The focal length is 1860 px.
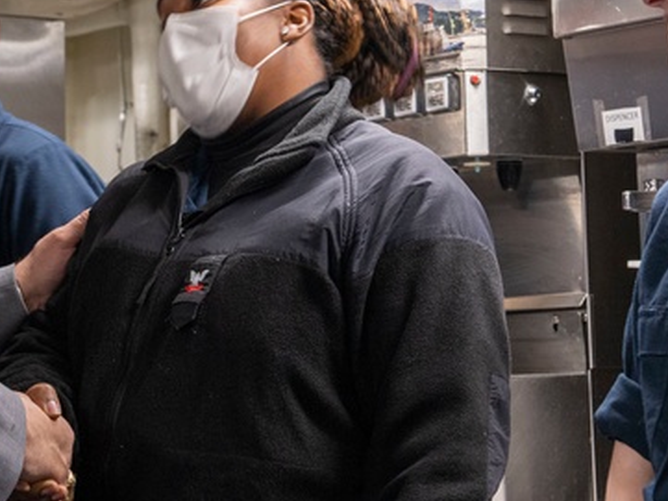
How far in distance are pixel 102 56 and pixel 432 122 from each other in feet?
15.7

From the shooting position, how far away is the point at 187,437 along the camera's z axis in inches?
80.8

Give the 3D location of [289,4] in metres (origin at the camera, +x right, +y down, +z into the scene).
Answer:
(-0.06, -0.30, 2.30)

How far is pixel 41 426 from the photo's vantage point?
192 centimetres

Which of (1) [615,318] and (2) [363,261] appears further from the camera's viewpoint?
(1) [615,318]

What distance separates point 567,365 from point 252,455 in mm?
1928

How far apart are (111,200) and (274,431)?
0.47m

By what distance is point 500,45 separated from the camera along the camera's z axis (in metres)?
3.74

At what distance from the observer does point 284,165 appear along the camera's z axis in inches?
85.1

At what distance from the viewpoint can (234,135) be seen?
2279 millimetres

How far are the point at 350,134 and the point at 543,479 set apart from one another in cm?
167

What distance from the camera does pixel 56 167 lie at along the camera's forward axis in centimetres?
294

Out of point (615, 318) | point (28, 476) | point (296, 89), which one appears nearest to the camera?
point (28, 476)

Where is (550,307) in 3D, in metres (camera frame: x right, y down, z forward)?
(0.44, 0.12, 3.85)

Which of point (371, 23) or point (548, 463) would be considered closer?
point (371, 23)

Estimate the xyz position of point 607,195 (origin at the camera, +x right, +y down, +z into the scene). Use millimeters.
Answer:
(529, -108, 3678)

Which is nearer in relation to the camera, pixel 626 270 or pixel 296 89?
pixel 296 89

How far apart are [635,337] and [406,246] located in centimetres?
28

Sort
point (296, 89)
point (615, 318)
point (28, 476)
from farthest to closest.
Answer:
1. point (615, 318)
2. point (296, 89)
3. point (28, 476)

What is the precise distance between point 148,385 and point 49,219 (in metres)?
0.83

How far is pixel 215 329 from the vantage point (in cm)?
207

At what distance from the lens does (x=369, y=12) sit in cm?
238

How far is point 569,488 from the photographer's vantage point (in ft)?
12.5
